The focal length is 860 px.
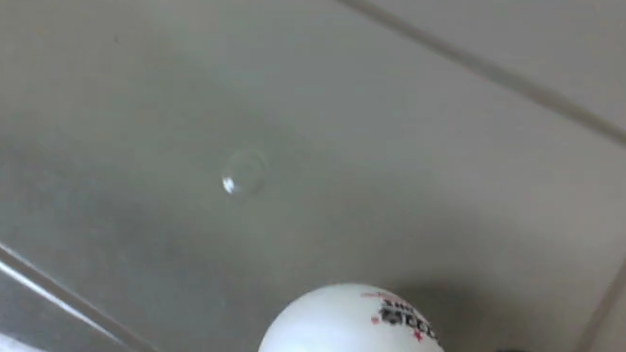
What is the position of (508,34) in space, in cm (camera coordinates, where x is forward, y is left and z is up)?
(20.2, -4.5, 3.2)

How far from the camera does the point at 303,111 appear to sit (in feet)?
0.677

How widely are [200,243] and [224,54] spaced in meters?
0.047

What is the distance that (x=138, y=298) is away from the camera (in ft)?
0.675

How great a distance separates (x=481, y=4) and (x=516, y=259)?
6.0 cm

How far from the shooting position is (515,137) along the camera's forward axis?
19.8 cm

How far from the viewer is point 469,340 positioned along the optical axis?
0.192m

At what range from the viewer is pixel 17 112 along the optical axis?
0.715 feet

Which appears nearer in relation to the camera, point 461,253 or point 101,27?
point 461,253

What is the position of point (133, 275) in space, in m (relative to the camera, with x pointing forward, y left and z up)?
(0.207, 0.044, -0.024)

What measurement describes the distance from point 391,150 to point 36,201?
0.089m

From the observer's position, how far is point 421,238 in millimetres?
197

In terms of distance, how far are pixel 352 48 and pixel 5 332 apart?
0.361 ft

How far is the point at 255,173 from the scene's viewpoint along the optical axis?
206 mm

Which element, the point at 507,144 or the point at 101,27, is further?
the point at 101,27

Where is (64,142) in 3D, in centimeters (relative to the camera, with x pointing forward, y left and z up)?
(21.5, 6.3, 0.9)

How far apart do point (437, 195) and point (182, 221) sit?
0.061 metres

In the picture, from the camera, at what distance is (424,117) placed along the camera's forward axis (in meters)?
0.202

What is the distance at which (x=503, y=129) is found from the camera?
198 millimetres

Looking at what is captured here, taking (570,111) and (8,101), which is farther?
(8,101)

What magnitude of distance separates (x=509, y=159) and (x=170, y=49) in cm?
8.6
